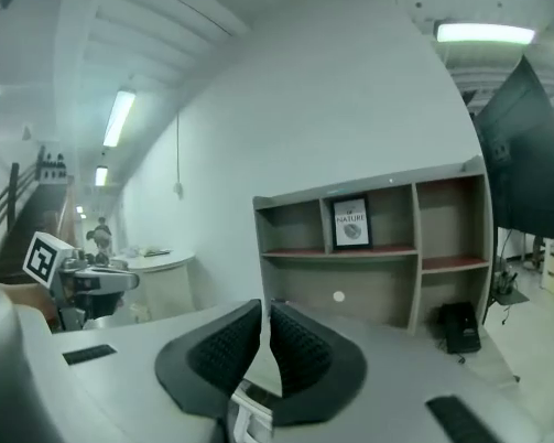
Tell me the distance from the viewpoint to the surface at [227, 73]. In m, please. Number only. 0.994
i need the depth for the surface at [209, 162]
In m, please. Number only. 1.135
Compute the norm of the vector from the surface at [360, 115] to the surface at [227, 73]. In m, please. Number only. 1.101
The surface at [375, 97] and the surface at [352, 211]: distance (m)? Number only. 0.507
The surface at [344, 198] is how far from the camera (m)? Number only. 0.667
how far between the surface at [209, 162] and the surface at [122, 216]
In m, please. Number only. 3.843
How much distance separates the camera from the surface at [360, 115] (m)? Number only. 0.600
